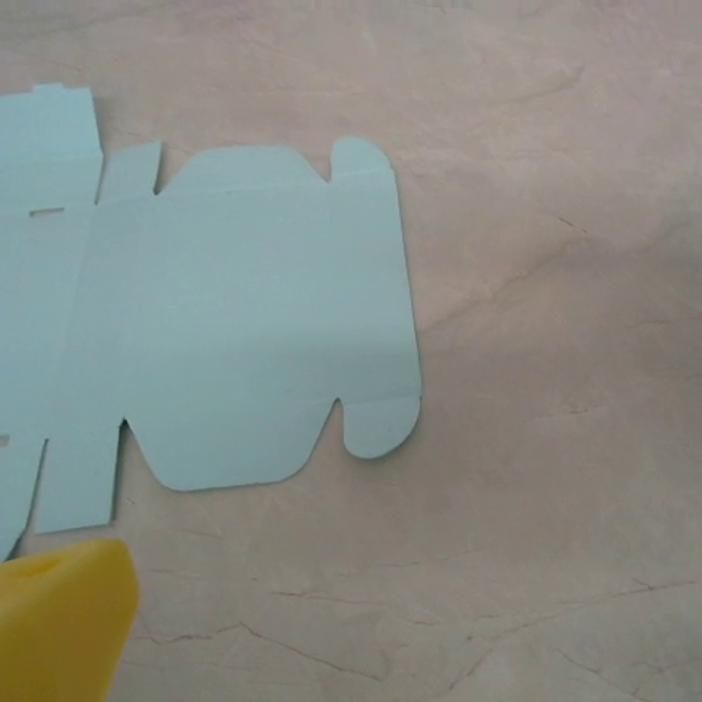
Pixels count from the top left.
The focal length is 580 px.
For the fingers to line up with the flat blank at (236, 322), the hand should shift 0.094 metres left.
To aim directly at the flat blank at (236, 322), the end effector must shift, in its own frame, down.
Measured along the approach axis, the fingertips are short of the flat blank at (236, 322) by 0.205 metres.
